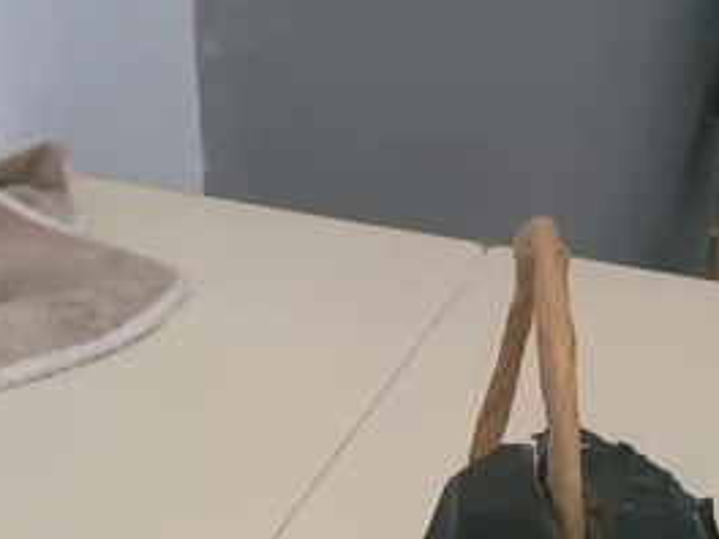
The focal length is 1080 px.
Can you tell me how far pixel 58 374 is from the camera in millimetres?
595

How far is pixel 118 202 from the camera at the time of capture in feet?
2.743

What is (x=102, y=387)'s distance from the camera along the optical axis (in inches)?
22.77

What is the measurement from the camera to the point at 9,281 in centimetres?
68.4

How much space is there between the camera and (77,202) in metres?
0.840

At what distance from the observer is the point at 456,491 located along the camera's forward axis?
0.075 metres

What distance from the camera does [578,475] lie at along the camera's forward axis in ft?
0.250

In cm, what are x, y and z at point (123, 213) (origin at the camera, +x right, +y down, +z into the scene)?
(-16.8, -3.9, 81.9)

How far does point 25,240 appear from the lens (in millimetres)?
724

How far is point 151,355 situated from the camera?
2.006 feet
